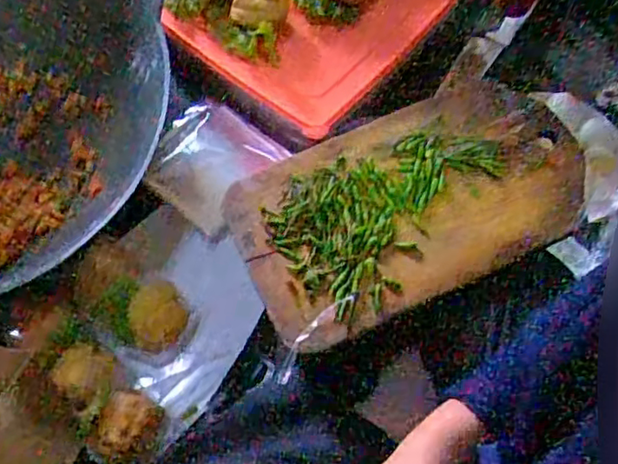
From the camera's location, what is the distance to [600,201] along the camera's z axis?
0.698 metres

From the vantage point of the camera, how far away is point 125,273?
61.9 centimetres

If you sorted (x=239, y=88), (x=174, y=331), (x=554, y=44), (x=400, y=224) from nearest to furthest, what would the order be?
(x=400, y=224), (x=174, y=331), (x=239, y=88), (x=554, y=44)

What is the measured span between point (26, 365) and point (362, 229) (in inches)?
12.58

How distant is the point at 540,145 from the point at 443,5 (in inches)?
10.55

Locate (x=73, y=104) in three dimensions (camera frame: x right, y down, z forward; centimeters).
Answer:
(-25.7, -13.9, 68.7)

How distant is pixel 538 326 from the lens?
0.522m

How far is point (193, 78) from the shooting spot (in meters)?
0.683

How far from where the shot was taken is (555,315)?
0.519 meters

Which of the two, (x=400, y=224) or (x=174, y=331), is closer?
(x=400, y=224)

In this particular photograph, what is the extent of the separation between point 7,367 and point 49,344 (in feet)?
0.128

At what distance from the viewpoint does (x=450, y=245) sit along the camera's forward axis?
21.21 inches

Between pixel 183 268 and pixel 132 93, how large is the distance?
197mm

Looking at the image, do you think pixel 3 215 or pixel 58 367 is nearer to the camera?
pixel 58 367

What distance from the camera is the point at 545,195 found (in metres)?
0.551

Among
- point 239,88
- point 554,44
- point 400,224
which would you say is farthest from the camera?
point 554,44

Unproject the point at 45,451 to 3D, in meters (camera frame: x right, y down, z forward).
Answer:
(-0.218, 0.182, 0.523)

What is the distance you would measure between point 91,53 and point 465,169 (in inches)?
16.19

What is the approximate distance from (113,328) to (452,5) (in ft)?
1.752

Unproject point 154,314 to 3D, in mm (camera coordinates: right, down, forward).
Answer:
(-151, 80, 616)

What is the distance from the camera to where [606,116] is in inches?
29.20

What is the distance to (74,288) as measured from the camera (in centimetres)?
60.0

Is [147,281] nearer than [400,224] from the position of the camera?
No
